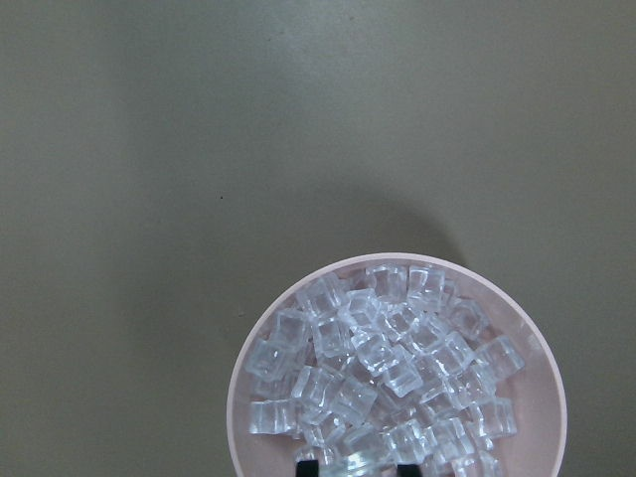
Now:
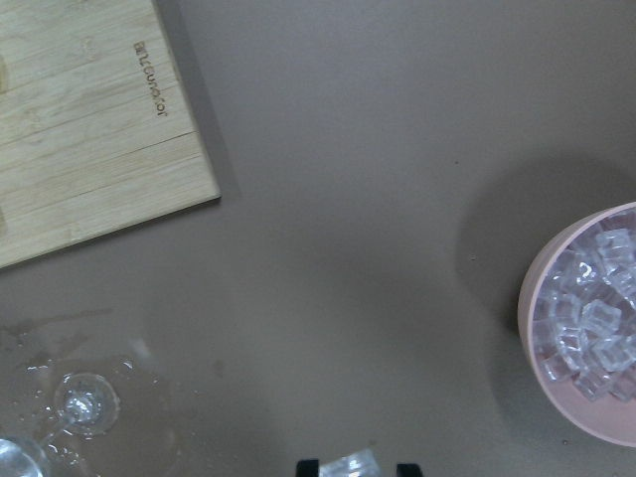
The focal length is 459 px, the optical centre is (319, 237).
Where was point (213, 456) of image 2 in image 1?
out of view
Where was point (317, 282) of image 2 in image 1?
[56, 333]
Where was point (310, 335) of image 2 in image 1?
[46, 397]
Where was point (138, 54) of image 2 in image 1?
out of view
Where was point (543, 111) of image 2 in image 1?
[322, 142]
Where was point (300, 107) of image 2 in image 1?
[42, 125]
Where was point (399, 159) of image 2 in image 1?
[155, 190]
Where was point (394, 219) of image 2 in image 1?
[147, 261]
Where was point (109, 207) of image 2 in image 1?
out of view
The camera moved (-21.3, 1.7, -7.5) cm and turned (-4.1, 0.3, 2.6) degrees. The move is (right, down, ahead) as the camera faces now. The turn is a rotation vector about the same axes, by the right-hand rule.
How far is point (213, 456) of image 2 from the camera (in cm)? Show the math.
Same point in image 1: out of view, so can't triangulate
Depth: about 48.0 cm
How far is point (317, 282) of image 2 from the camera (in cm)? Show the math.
Same point in image 1: (56, 333)
Lens distortion: small
With the camera's turn undone = (56, 333) rotated by (4.1, -0.3, -2.6) degrees = (60, 311)
Disparity in x = 60 - 317 = -257 px
Pixels from centre = 60 - 319 = -259 px
Depth = (focal length * move right - pixels from centre * move ahead) / disparity = (459 * (-21.3) - (-259) * (-7.5)) / (-257) = (-9776.7 - 1942.5) / (-257) = -11719.2 / (-257) = 45.6 cm
